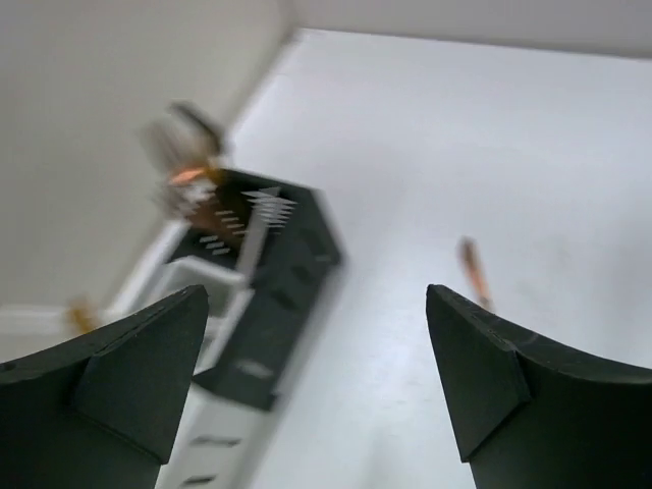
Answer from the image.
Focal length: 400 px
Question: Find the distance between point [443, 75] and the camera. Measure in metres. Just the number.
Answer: 0.552

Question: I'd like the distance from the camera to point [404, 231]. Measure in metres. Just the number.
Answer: 0.455

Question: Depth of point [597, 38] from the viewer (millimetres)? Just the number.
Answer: 505

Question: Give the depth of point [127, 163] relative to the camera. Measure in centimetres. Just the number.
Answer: 46.9

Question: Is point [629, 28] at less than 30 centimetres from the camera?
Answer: No.

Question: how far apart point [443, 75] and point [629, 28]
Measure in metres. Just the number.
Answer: 0.220

